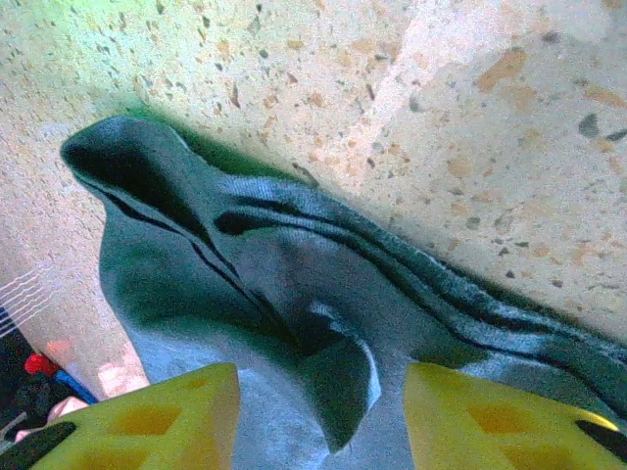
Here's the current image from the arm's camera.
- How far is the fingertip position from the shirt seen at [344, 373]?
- About 8 mm.
